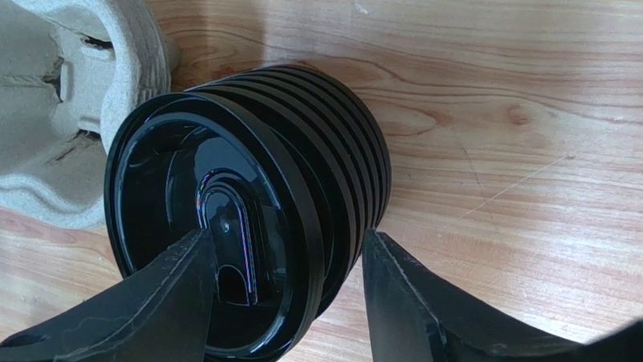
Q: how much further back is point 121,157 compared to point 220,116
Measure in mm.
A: From the camera, point 121,157 is more distant than point 220,116 by 24 millimetres.
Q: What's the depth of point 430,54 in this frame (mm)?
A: The distance between the camera and point 430,54 comes out to 212 millimetres.
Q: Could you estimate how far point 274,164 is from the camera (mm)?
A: The estimated depth of point 274,164 from the camera is 141 millimetres.
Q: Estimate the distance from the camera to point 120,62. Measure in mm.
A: The z-distance from the camera to point 120,62 is 185 millimetres.
